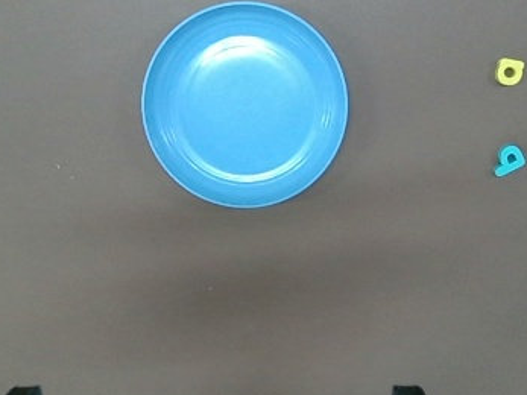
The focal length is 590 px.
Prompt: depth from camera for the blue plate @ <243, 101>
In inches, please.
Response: 22.9

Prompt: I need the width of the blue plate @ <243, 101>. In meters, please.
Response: 0.197

